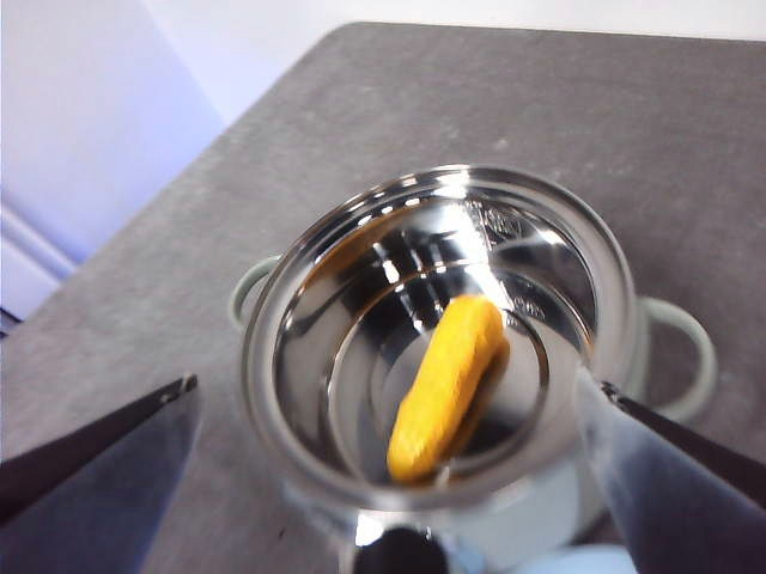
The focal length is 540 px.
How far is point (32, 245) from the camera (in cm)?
122.1
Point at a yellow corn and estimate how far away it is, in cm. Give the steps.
Pixel: (450, 383)
Edges: (395, 478), (487, 300)
Size in pixels = √((487 − 395)² + (478 − 300)²) = 200 px
True size ≈ 13.1 cm
Distance from the camera = focal length × true size ÷ size in pixels = 540 × 13.1 ÷ 200 = 35.4 cm
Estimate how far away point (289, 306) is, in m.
0.372
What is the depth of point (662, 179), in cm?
49.4
